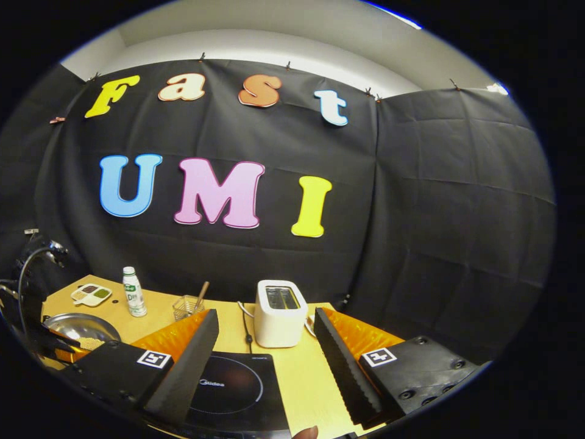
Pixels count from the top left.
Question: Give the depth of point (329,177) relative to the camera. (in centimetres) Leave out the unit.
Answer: 98.9

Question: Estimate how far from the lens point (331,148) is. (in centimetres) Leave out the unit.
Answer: 99.7

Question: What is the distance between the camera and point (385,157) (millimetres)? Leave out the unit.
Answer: 1054

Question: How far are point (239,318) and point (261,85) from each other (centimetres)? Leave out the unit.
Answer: 131.0

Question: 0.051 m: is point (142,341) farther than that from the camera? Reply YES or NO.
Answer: YES.

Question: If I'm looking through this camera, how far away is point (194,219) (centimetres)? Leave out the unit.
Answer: 79.7

